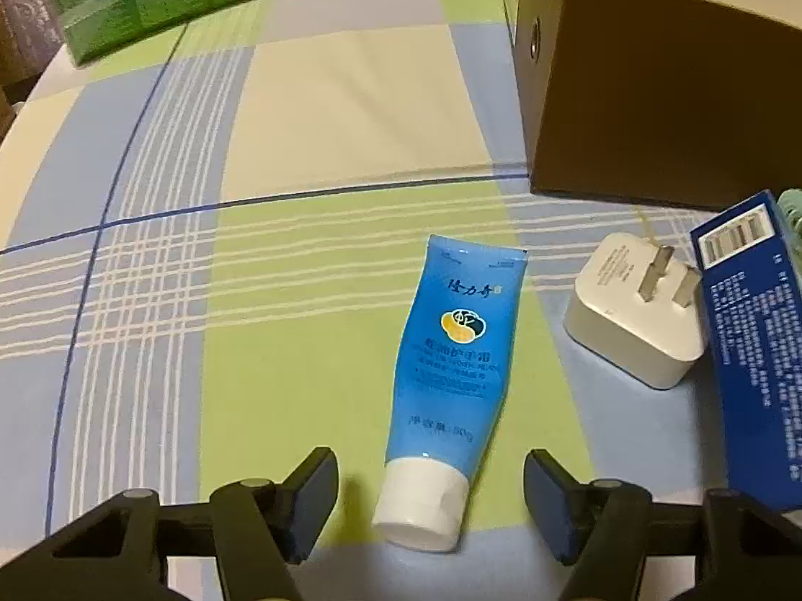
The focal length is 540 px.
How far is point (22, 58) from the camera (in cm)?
111.0
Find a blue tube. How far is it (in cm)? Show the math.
Position in the image: (452, 368)
Opposite edges: (394, 388), (503, 406)
Size in pixels = √((503 - 394)² + (406 - 388)²) = 110 px
Real size ≈ 4.1 cm
Depth = focal length × real size / size in pixels = 540 × 4.1 / 110 = 20.1 cm
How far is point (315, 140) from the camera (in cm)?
28.7
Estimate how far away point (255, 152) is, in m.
0.28
